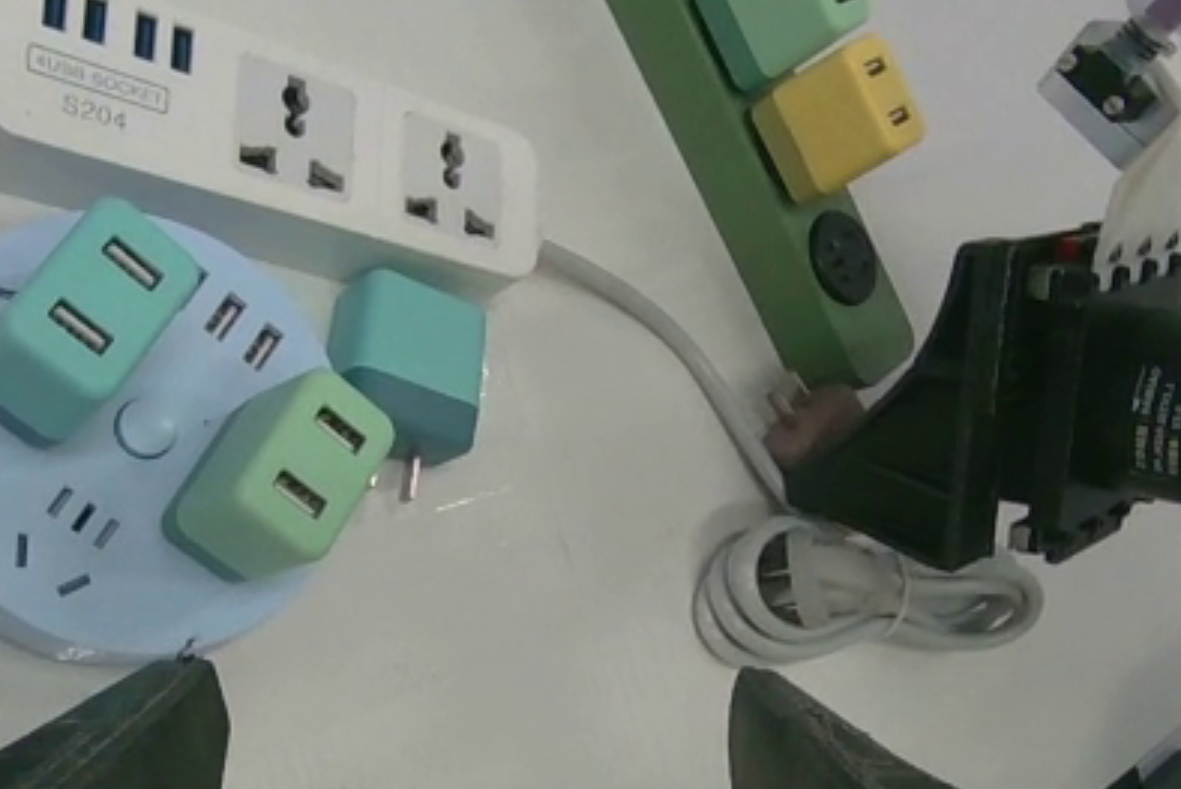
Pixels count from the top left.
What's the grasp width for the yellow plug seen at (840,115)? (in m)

0.048 m.

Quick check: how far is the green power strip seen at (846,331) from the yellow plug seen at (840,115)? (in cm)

7.9 cm.

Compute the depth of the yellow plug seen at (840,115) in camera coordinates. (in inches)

15.3 in.

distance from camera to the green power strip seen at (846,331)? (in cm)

43.4 cm.

